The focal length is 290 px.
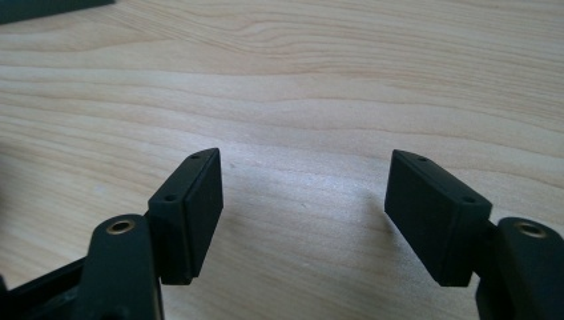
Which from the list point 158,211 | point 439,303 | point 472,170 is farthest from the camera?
point 472,170

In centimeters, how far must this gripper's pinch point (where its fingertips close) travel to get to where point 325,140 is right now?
2.1

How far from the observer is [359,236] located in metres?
0.106

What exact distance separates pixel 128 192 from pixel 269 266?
0.208 ft

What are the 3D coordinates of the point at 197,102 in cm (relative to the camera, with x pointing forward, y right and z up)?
(13.4, -3.9, 2.7)

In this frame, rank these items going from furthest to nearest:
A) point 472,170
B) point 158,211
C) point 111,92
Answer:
point 111,92 > point 472,170 > point 158,211

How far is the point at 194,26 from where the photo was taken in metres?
0.158

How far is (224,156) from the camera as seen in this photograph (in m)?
0.122

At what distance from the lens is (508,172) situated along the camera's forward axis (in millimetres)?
116

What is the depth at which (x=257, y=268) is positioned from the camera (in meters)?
0.102

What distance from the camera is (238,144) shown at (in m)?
0.124

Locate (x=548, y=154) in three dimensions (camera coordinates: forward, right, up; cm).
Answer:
(12.0, 11.2, 0.2)

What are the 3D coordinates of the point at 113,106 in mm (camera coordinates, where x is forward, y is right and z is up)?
(135, -79, 25)

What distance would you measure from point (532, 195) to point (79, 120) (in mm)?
194

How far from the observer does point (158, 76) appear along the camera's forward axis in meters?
0.142

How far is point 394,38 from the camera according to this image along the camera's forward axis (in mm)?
150

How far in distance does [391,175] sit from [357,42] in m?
0.089

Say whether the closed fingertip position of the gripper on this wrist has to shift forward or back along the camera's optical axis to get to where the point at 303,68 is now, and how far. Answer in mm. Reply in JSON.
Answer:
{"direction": "forward", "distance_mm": 30}

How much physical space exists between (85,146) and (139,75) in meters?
0.042

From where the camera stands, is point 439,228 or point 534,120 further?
point 534,120

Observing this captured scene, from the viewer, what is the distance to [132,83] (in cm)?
14.1

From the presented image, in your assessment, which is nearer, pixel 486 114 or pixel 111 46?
pixel 486 114

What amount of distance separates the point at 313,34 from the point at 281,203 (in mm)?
94

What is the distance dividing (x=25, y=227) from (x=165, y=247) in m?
0.084

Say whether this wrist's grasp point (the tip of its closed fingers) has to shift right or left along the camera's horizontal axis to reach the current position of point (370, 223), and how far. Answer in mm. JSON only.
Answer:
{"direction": "right", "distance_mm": 24}

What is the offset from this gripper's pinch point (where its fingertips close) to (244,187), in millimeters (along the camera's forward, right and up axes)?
(3, -24, -4)

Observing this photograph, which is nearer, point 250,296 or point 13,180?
point 250,296
